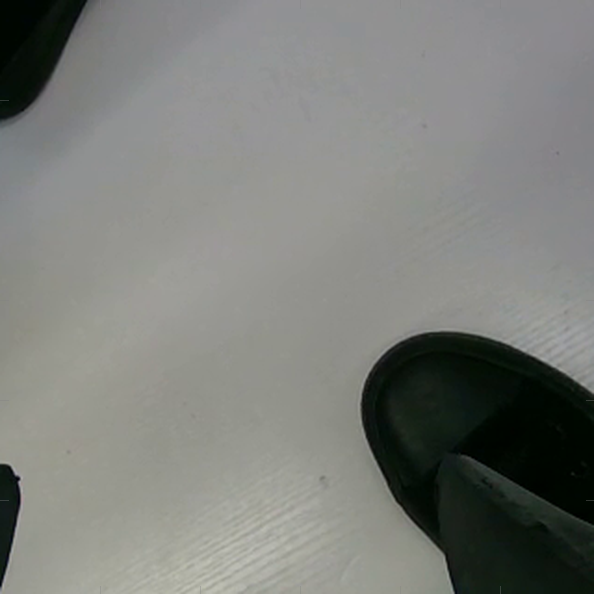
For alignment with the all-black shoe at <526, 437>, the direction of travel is right.
